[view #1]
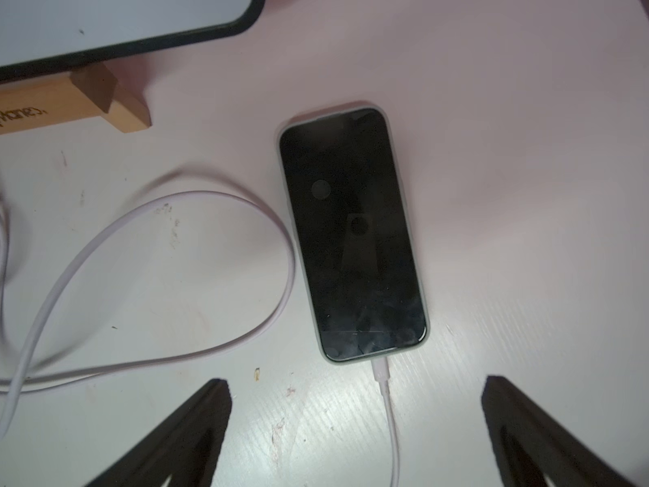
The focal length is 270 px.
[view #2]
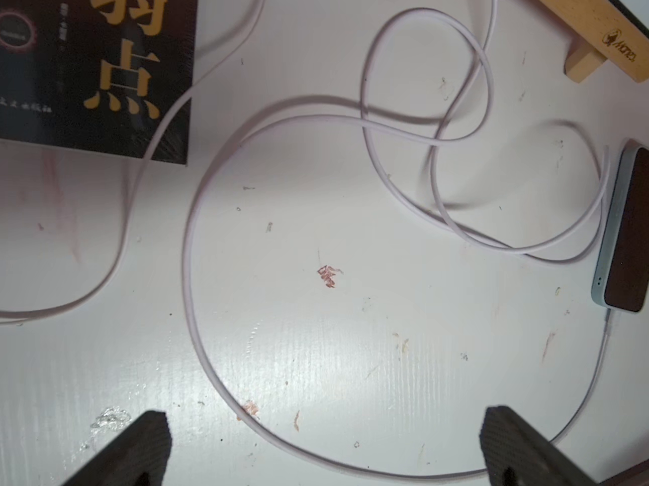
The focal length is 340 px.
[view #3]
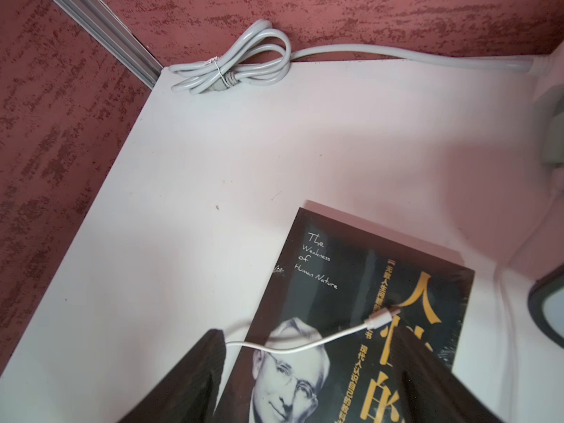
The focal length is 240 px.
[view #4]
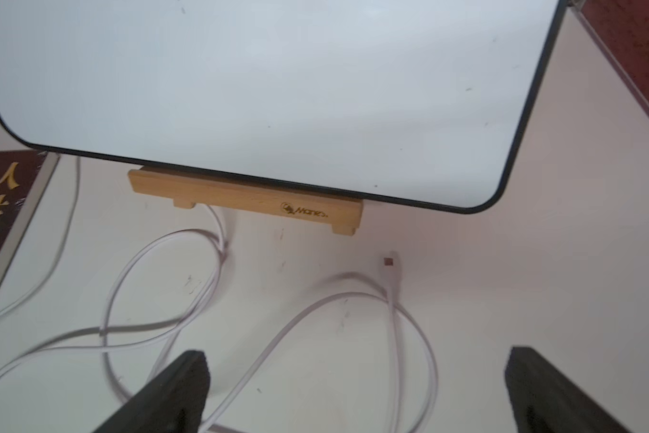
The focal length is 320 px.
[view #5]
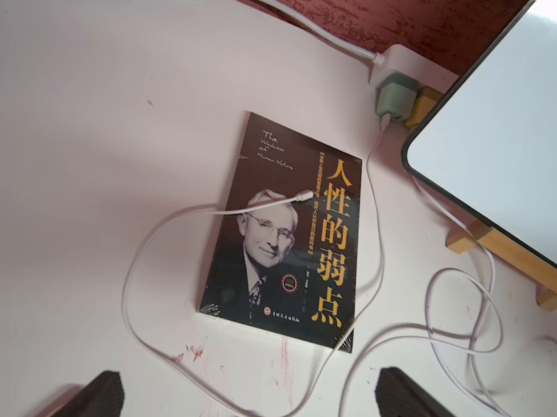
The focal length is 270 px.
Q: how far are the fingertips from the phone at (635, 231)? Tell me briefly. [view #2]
Roughly 387 mm.
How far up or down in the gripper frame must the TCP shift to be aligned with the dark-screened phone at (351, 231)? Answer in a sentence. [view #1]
Go 13 mm up.
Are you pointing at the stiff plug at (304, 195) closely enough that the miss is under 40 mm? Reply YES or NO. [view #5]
NO
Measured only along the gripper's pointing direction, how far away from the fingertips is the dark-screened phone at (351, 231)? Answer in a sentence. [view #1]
That'd be 98 mm.
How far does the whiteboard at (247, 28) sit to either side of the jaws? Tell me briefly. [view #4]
Estimate: 68 mm to the left.
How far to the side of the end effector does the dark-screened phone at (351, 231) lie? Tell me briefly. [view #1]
Around 2 mm to the left.
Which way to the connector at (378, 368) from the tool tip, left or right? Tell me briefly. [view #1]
Right, I think.
